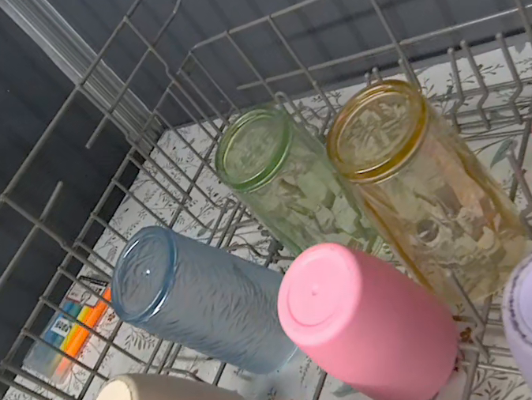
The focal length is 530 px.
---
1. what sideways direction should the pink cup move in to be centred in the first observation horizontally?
Left
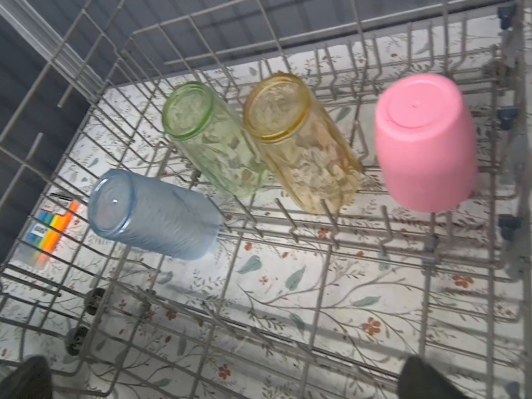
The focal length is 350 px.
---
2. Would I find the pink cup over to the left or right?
Right
